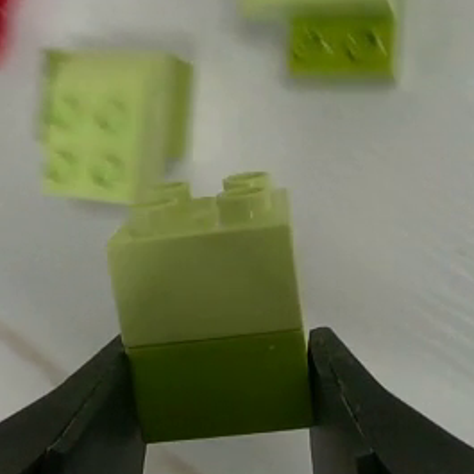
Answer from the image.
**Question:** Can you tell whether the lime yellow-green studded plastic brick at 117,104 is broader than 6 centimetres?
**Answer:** No.

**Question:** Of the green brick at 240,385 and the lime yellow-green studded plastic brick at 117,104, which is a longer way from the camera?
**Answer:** The lime yellow-green studded plastic brick.

